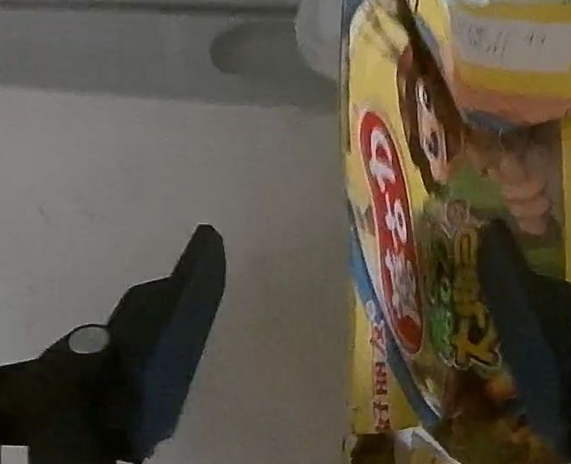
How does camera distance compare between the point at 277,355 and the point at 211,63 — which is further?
the point at 211,63

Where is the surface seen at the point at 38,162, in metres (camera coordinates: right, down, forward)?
(-0.086, -0.020, 0.175)

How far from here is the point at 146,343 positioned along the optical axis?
8.7 centimetres

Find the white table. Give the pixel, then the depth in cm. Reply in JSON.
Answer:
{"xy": [33, 195], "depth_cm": 17.0}

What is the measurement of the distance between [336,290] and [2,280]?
0.105 meters

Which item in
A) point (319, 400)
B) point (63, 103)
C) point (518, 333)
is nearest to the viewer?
point (518, 333)

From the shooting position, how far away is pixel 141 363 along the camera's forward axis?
3.27 inches

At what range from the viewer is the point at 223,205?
16.8 centimetres

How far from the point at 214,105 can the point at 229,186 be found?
0.032m

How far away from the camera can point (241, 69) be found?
0.620 feet

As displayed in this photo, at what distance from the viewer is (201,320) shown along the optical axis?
0.348 feet

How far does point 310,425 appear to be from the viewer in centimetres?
14.3

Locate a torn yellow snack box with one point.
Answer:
[431, 195]

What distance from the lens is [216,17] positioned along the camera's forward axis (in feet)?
0.654

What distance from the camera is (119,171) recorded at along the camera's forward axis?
0.569 ft

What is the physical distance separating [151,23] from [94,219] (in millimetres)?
83

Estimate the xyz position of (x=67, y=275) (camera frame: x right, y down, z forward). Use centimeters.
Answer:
(-6.7, 1.6, 15.9)

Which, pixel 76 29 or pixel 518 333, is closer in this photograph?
pixel 518 333

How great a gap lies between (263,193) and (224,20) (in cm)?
7.6
